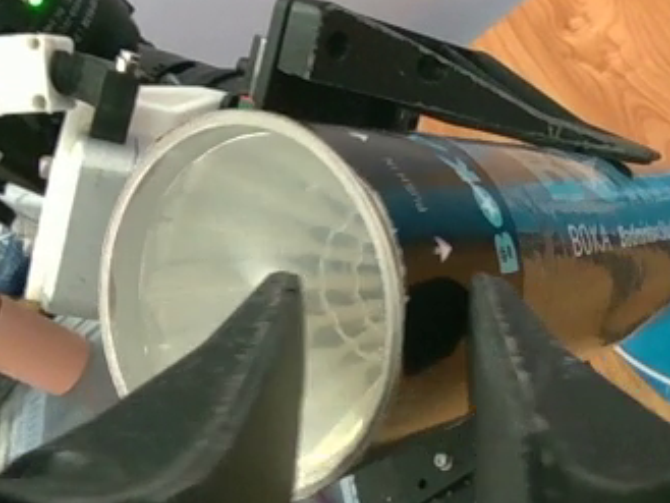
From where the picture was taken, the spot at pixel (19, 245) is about 40 in away.
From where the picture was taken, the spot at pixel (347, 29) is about 9 in away.
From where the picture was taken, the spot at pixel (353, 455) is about 6 in away.
